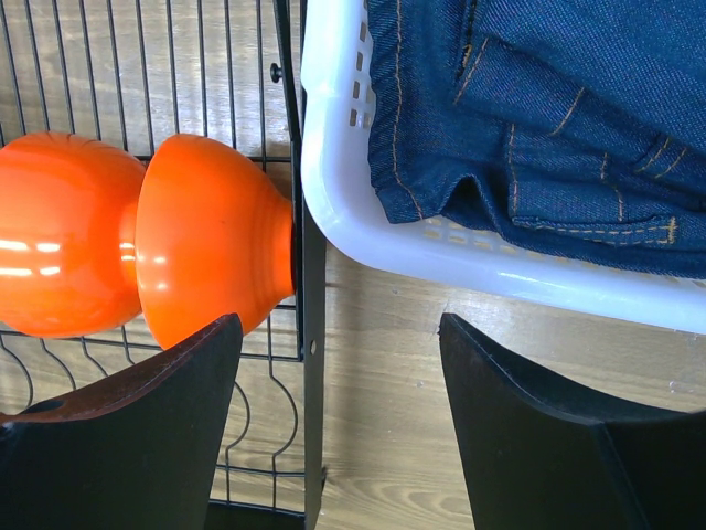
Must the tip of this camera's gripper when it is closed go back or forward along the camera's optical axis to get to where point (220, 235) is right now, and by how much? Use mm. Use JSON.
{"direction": "forward", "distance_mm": 38}

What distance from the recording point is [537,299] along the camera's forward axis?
161 mm

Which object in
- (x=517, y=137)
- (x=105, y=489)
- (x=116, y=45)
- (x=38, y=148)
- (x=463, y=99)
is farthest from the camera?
(x=116, y=45)

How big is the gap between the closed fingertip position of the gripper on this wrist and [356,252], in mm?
32

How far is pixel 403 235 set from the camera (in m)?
0.168

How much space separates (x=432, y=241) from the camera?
0.555 feet

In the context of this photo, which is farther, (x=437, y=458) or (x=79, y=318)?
(x=437, y=458)

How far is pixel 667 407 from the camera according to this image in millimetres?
271

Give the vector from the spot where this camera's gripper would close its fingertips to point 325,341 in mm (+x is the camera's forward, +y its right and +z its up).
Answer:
(148, -15, -31)

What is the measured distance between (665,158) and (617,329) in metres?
0.146

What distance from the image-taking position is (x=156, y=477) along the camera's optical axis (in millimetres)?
85

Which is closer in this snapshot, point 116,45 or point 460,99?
point 460,99

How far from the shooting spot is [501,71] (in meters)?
0.150

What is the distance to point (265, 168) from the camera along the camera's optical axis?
0.884 ft

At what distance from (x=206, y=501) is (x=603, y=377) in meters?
0.253

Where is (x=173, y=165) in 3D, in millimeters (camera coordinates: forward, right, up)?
(188, -80, 45)

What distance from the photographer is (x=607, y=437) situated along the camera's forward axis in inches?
1.95

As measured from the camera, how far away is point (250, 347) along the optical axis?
1.011 ft

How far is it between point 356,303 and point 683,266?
177mm

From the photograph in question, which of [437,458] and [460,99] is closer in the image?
[460,99]

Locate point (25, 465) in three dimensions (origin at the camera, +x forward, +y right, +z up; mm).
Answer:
(53, -41, -24)

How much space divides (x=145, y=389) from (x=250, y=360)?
0.768 feet

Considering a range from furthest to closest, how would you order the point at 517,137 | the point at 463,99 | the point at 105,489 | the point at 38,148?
1. the point at 38,148
2. the point at 517,137
3. the point at 463,99
4. the point at 105,489

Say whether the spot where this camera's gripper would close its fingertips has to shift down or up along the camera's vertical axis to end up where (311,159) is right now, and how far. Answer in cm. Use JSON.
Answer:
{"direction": "up", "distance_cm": 6.0}

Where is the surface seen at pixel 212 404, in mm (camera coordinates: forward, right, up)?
(117, -39, -37)

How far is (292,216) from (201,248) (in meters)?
0.049

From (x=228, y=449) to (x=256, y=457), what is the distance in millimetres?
23
